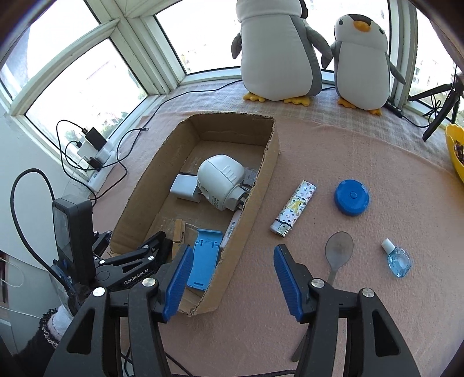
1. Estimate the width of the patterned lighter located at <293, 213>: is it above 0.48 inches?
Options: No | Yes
Yes
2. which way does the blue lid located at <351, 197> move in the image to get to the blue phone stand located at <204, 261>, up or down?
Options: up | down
down
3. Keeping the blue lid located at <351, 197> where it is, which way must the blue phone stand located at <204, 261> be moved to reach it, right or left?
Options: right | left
right
